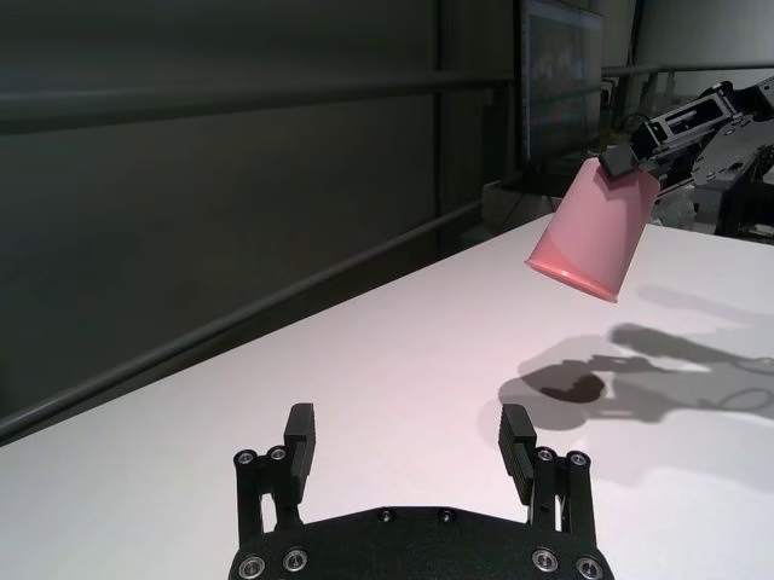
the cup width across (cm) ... 5.4
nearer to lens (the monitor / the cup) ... cup
